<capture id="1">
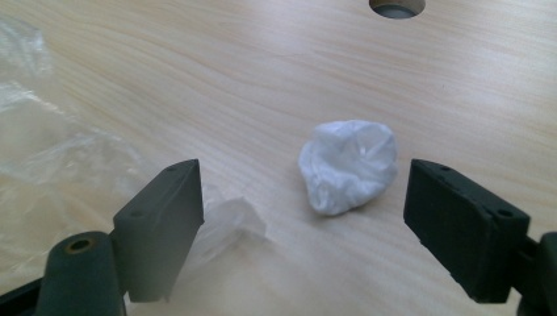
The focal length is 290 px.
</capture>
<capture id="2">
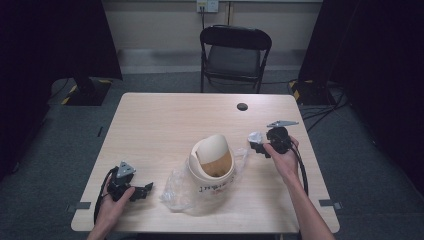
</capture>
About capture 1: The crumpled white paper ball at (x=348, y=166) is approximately 52 millimeters in width.
